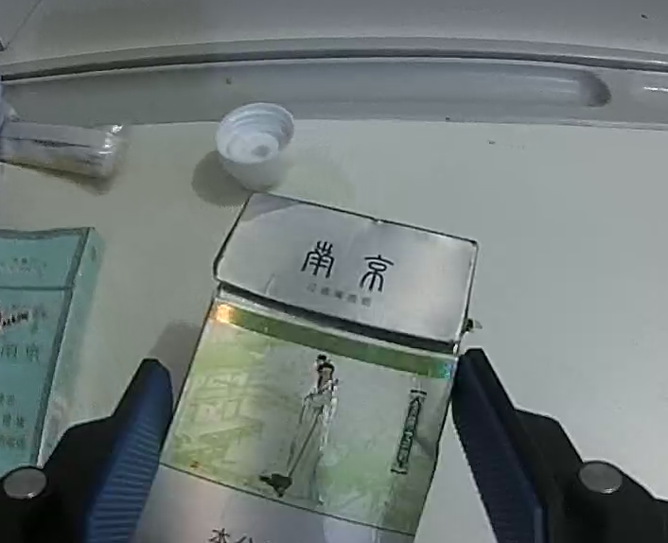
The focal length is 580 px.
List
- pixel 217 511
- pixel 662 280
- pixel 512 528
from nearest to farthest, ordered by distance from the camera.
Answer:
1. pixel 512 528
2. pixel 217 511
3. pixel 662 280

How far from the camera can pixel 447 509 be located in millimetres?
153

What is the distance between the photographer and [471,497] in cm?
15.4

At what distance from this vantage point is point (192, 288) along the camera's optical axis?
0.640 feet

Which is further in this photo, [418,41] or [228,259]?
[418,41]

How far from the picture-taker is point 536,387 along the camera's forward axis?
6.64 inches

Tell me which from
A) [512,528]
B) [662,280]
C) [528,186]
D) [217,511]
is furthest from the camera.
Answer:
[528,186]

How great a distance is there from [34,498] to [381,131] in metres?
0.19

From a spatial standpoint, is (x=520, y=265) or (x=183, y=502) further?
(x=520, y=265)

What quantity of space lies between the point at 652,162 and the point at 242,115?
16.5 cm

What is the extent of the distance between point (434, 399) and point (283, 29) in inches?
8.39

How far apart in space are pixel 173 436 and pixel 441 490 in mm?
83

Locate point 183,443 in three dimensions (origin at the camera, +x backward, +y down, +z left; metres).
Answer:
(-0.108, 0.034, 0.029)

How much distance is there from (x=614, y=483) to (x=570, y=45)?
233 mm

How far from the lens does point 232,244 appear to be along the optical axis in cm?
12.2

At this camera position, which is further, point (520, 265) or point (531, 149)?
point (531, 149)

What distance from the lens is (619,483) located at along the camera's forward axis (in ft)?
0.24

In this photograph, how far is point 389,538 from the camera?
0.337ft

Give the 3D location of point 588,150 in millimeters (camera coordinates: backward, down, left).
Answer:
(-214, -47, -103)

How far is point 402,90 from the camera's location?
23.8 centimetres

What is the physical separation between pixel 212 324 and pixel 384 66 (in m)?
0.17

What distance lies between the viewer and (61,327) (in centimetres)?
17.9

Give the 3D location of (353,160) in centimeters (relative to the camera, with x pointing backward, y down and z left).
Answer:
(-21.9, -4.2, -0.7)
